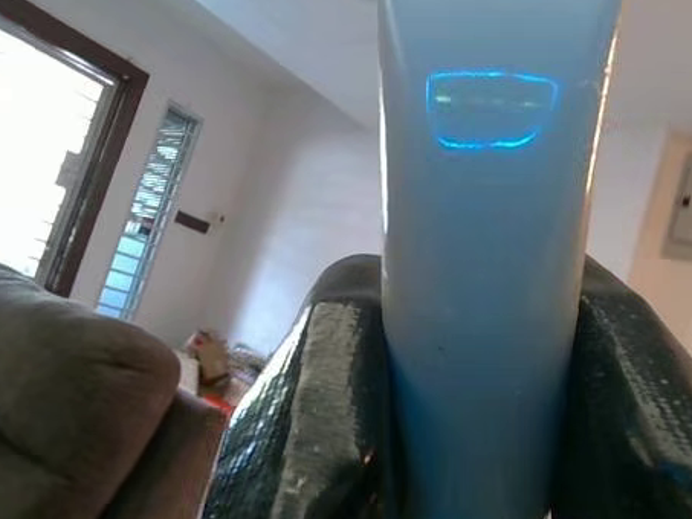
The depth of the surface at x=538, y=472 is 3in.
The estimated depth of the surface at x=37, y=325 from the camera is 37in.
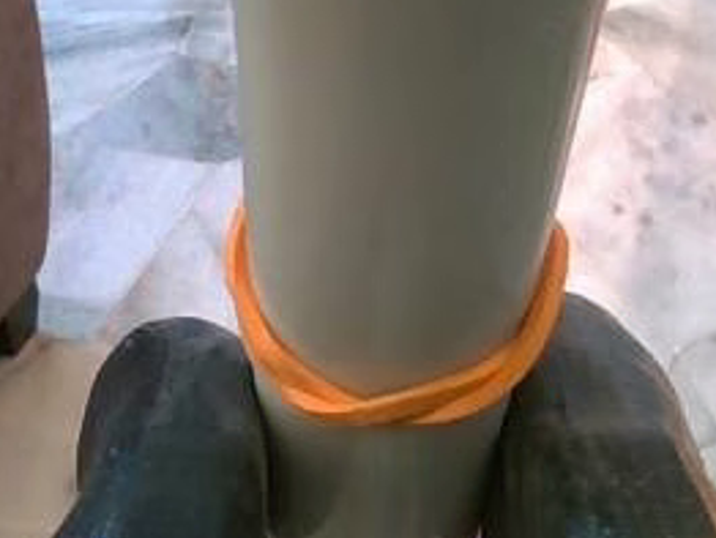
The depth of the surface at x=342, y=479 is 3in.
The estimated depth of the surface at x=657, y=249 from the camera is 49in.
